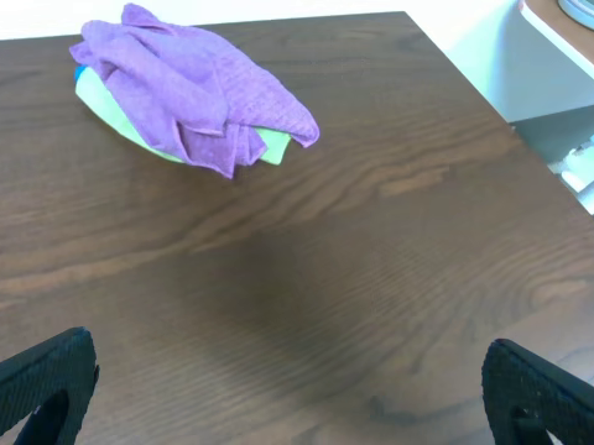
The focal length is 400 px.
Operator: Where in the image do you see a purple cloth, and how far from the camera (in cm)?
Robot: 192,92, 36.8 cm
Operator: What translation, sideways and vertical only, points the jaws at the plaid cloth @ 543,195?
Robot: This image doesn't seem to have a plaid cloth in it.
